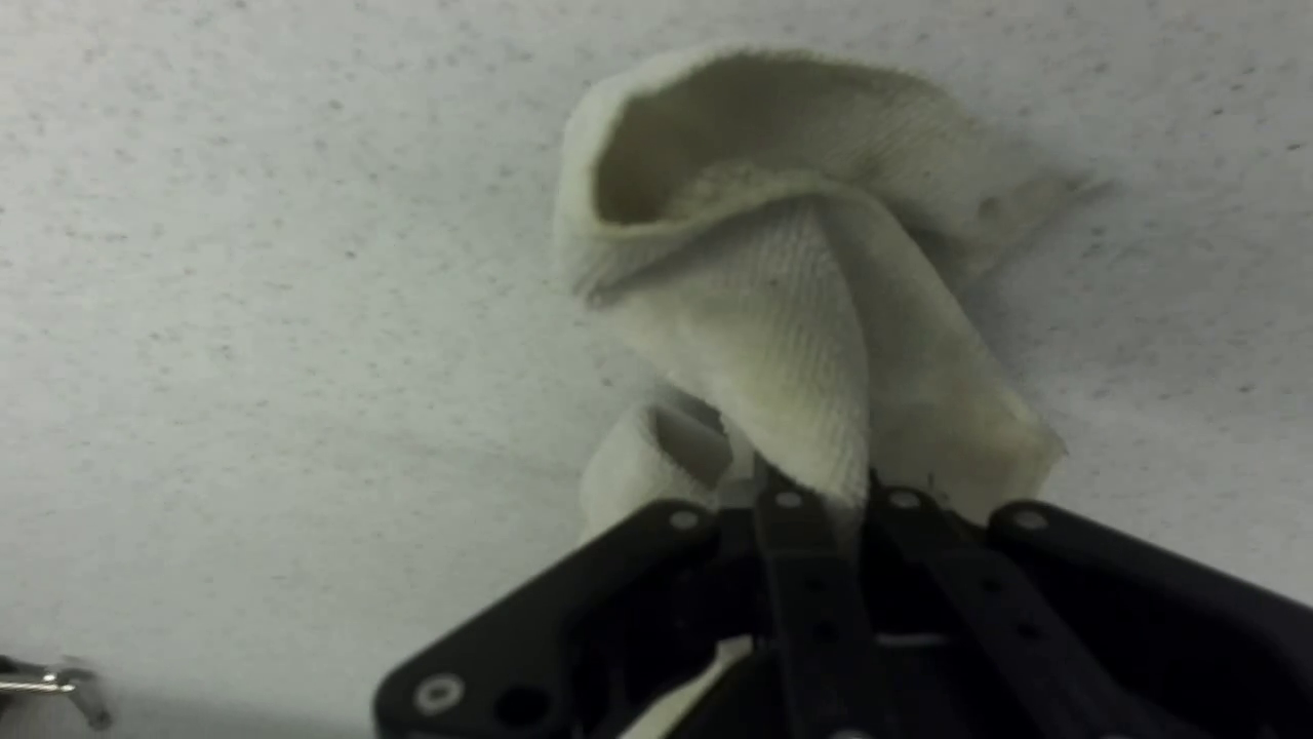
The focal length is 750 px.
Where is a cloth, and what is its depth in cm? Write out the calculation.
Pixel: (791, 196)
Edges: (813, 55), (827, 503)
Apparent size = √((827 − 813)² + (503 − 55)²) = 448 px
Physical size ≈ 8.2 cm
Depth = focal length × physical size / apparent size = 750 × 8.2 / 448 = 13.7 cm
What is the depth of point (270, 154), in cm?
17.5
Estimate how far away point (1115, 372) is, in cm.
20.4
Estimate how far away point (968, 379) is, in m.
0.168
